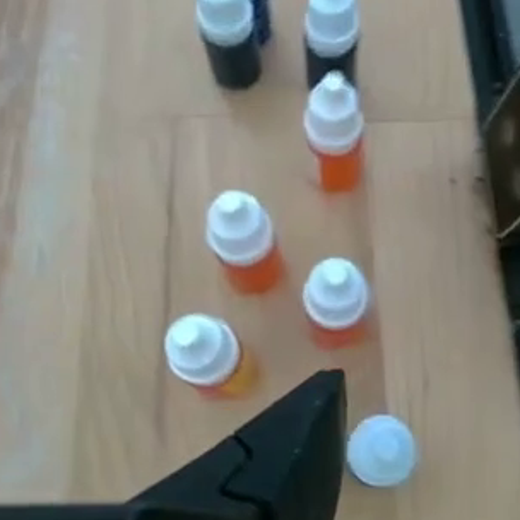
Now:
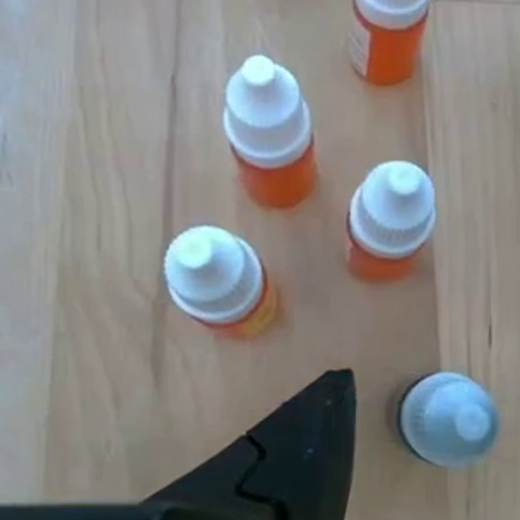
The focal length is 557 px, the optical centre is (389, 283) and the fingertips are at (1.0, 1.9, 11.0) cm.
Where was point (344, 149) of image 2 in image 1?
[305, 244]
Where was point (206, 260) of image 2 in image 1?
[194, 339]
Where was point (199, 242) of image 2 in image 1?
[188, 326]
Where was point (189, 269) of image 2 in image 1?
[182, 346]
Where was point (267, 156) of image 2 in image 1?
[241, 258]
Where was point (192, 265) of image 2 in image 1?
[184, 343]
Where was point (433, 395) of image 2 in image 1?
[371, 435]
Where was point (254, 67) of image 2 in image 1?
[226, 199]
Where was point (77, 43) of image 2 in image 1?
[96, 174]
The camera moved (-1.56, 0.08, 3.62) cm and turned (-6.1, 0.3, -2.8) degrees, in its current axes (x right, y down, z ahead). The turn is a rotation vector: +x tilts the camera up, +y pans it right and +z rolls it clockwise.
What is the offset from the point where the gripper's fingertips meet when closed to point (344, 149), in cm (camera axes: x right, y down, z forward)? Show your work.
Match in image 1: (305, 244)
Lens distortion: small
With the camera's turn undone = (305, 244) rotated by (6.1, -0.3, 2.8) degrees = (304, 179)
Shift in x = 304 − 344 = -40 px
Pixels from centre = 304 − 389 = -85 px
Depth = (focal length × move right − pixels from centre × move ahead) ÷ shift = (557 × (-1.56) − (-85) × 3.62) ÷ (-40) = (-868.92 − (-307.7)) ÷ (-40) = -561.22 ÷ (-40) = 14.0 cm
Right of the camera = (x − centre x) × depth ÷ focal length = (344 − 389) × 14.0 ÷ 557 = -1.1 cm
Down from the camera = (y − centre y) × depth ÷ focal length = (149 − 283) × 14.0 ÷ 557 = -3.4 cm
Offset = (right, down, depth) − fingertips = (-1.1, -3.4, 14.0) − (1.0, 1.9, 11.0) = (-2.1, -5.3, 3.0) cm
Between the fingers? no
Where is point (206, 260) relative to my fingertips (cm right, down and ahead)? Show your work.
Match in image 1: (194, 339)
Lens distortion: small
With the camera's turn undone = (194, 339) rotated by (6.1, -0.3, 2.8) degrees = (190, 270)
Shift in x = 190 − 206 = -16 px
Pixels from centre = 190 − 389 = -199 px
Depth = (focal length × move right − pixels from centre × move ahead) ÷ shift = (557 × (-1.56) − (-199) × 3.62) ÷ (-16) = (-868.92 − (-720.38)) ÷ (-16) = -148.54 ÷ (-16) = 9.3 cm
Right of the camera = (x − centre x) × depth ÷ focal length = (206 − 389) × 9.3 ÷ 557 = -3.1 cm
Down from the camera = (y − centre y) × depth ÷ focal length = (260 − 283) × 9.3 ÷ 557 = -0.4 cm
Offset = (right, down, depth) − fingertips = (-3.1, -0.4, 9.3) − (1.0, 1.9, 11.0) = (-4.1, -2.3, -1.7) cm
Between the fingers? no
